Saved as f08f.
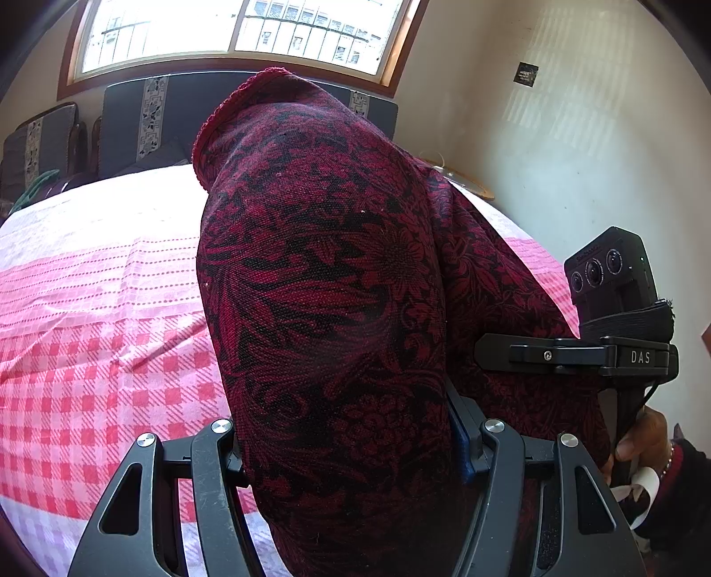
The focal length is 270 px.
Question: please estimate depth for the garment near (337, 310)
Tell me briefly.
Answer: 7.4 cm, roughly.

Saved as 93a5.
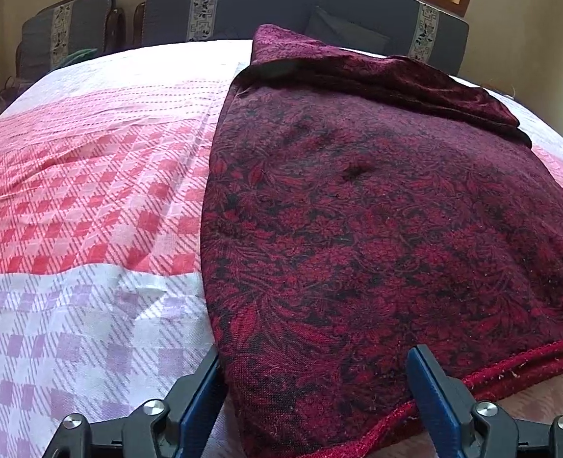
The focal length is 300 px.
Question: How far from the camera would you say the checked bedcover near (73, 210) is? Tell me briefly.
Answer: 17.0 cm or so.

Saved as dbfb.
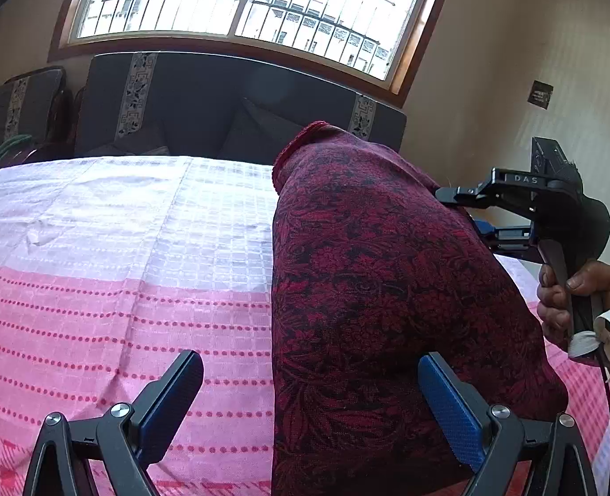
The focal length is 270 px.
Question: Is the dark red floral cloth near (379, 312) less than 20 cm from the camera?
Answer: yes

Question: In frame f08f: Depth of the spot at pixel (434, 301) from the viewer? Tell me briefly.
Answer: I'd say 9.1 cm.

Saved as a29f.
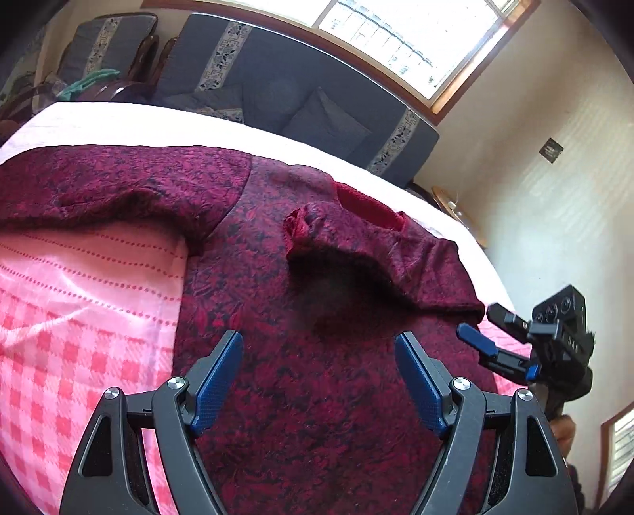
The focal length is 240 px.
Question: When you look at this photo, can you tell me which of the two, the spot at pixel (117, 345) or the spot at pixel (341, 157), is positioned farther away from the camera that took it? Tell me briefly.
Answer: The spot at pixel (341, 157) lies farther out.

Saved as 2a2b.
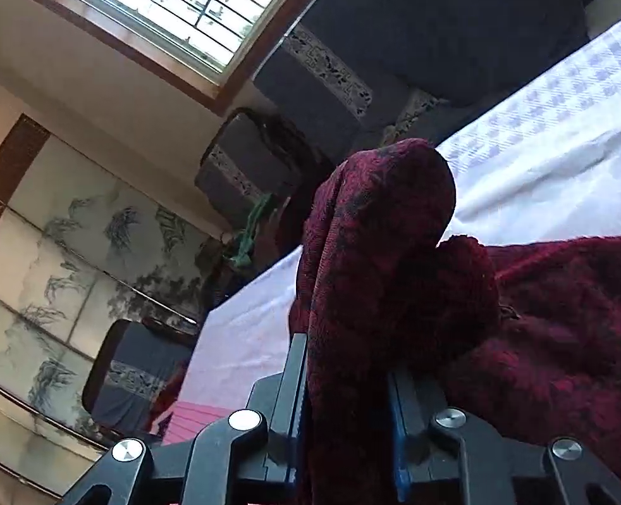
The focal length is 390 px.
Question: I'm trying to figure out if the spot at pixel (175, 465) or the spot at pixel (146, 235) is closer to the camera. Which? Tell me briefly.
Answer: Going with the spot at pixel (175, 465).

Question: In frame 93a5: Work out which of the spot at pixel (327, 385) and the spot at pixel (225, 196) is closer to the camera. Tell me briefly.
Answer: The spot at pixel (327, 385) sits closer.

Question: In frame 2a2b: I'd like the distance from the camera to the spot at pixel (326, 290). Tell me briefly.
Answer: The depth is 9.7 cm.

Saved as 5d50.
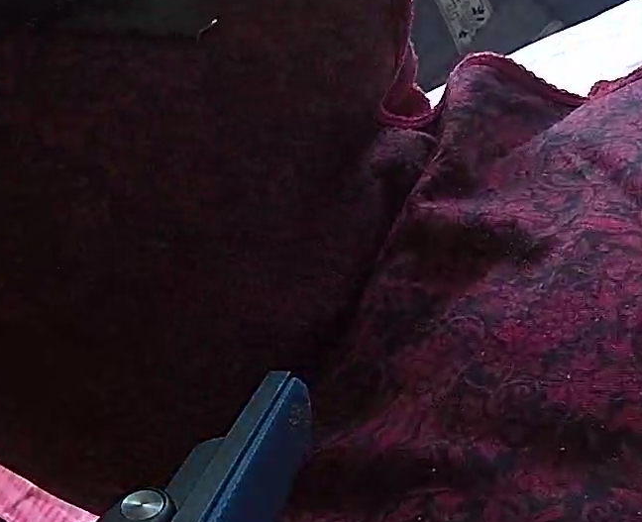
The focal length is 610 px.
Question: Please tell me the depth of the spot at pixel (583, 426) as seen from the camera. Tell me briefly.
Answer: Roughly 12.9 cm from the viewpoint.

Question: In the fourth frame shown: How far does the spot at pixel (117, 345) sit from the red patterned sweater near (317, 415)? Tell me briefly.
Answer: roughly 14.6 cm

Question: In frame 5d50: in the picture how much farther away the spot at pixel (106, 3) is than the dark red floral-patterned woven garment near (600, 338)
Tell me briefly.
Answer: 3.0 cm farther.

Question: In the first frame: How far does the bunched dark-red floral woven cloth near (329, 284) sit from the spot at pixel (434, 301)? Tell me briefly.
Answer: ~3.8 cm

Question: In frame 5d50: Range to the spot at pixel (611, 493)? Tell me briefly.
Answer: The spot at pixel (611, 493) sits about 11.4 cm away.

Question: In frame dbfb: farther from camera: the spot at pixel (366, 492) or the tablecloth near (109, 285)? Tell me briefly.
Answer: The farther one is the tablecloth near (109, 285).

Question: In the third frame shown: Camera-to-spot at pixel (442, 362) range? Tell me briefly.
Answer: Approximately 9.1 cm.

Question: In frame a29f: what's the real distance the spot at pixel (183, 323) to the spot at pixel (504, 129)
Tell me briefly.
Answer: Roughly 202.4 cm.

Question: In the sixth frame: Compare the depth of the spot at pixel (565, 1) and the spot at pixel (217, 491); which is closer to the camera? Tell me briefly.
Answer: The spot at pixel (217, 491).

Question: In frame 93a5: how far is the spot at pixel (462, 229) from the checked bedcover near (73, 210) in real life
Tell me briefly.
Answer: Best guess: 25.6 cm.

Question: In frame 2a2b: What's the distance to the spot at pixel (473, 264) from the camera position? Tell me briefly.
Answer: I'd say 10.7 cm.

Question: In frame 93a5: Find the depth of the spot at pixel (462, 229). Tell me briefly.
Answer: Maybe 16.9 cm.

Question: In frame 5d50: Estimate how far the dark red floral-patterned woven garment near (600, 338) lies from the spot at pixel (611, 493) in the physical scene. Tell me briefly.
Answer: Best guess: 4.1 cm.

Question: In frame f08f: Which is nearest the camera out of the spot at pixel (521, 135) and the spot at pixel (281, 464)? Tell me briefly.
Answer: It looks like the spot at pixel (281, 464) is nearer.

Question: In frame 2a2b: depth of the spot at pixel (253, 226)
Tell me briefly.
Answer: It's about 144.1 cm away.

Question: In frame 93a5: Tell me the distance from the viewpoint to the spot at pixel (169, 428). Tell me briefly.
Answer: It's about 6.4 cm away.

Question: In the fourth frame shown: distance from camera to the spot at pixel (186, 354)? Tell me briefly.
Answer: About 13.4 cm from the camera.

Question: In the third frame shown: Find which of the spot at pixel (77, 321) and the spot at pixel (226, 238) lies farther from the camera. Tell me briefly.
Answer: The spot at pixel (226, 238) lies farther out.

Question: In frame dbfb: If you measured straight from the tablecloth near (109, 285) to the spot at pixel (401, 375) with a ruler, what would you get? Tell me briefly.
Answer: Around 19.1 cm.

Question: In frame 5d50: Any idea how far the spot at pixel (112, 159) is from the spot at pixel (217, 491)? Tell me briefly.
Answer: Roughly 10.8 cm.

